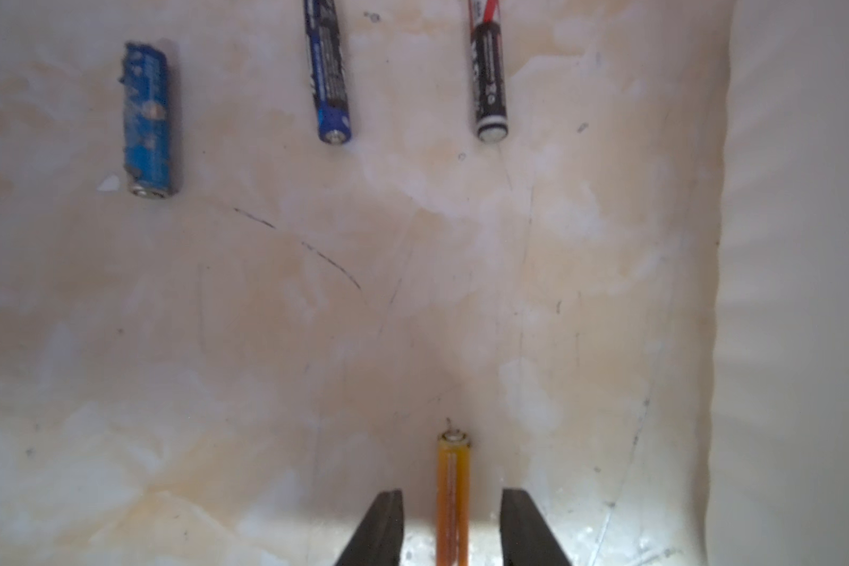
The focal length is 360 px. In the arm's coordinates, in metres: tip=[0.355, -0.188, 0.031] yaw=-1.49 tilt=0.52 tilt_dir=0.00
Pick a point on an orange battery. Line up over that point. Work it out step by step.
Orange battery: at (453, 522)
Where the gripper would land: (447, 486)
Gap right in the picture ≈ 0.001 m
Gap up in the picture ≈ -0.010 m
Picture right, in the arm's axes = (cos(yaw), sin(yaw)) = (cos(-1.49), sin(-1.49)) = (0.081, -0.997)
Picture up, in the arm's axes = (-sin(yaw), cos(yaw)) = (0.997, 0.081)
Move = gap right · picture right + gap up · picture up = 0.001 · (0.081, -0.997) + (-0.010) · (0.997, 0.081) = (-0.010, -0.002) m
Target = tip + move = (0.355, -0.188) + (-0.010, -0.002) = (0.345, -0.190) m
Length of the move = √((-0.010)² + (-0.002)²) = 0.010 m
Lined up to begin with (within 0.02 m)? 0.010 < 0.02, so yes
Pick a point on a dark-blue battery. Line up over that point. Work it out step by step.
Dark-blue battery: at (328, 69)
Where the gripper would land: (447, 486)
Gap right in the picture ≈ -0.036 m
Gap up in the picture ≈ 0.120 m
Picture right, in the arm's axes = (cos(yaw), sin(yaw)) = (cos(-1.49), sin(-1.49)) = (0.081, -0.997)
Picture up, in the arm's axes = (-sin(yaw), cos(yaw)) = (0.997, 0.081)
Move = gap right · picture right + gap up · picture up = -0.036 · (0.081, -0.997) + 0.120 · (0.997, 0.081) = (0.117, 0.046) m
Target = tip + move = (0.355, -0.188) + (0.117, 0.046) = (0.472, -0.142) m
Length of the move = √(0.117² + 0.046²) = 0.126 m
Lined up to begin with (within 0.02 m)? 0.126 ≥ 0.02, so no
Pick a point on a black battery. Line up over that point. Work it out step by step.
Black battery: at (486, 74)
Where the gripper would land: (447, 486)
Gap right in the picture ≈ 0.013 m
Gap up in the picture ≈ 0.119 m
Picture right, in the arm's axes = (cos(yaw), sin(yaw)) = (cos(-1.49), sin(-1.49)) = (0.081, -0.997)
Picture up, in the arm's axes = (-sin(yaw), cos(yaw)) = (0.997, 0.081)
Move = gap right · picture right + gap up · picture up = 0.013 · (0.081, -0.997) + 0.119 · (0.997, 0.081) = (0.120, -0.003) m
Target = tip + move = (0.355, -0.188) + (0.120, -0.003) = (0.475, -0.191) m
Length of the move = √(0.120² + (-0.003)²) = 0.120 m
Lined up to begin with (within 0.02 m)? 0.120 ≥ 0.02, so no
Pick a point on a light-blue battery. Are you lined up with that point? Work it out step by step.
Light-blue battery: at (149, 118)
Where the gripper would land: (447, 486)
Gap right in the picture ≈ -0.091 m
Gap up in the picture ≈ 0.106 m
Picture right, in the arm's axes = (cos(yaw), sin(yaw)) = (cos(-1.49), sin(-1.49)) = (0.081, -0.997)
Picture up, in the arm's axes = (-sin(yaw), cos(yaw)) = (0.997, 0.081)
Move = gap right · picture right + gap up · picture up = -0.091 · (0.081, -0.997) + 0.106 · (0.997, 0.081) = (0.098, 0.099) m
Target = tip + move = (0.355, -0.188) + (0.098, 0.099) = (0.453, -0.089) m
Length of the move = √(0.098² + 0.099²) = 0.139 m
Lined up (within 0.02 m)? 0.139 ≥ 0.02, so no
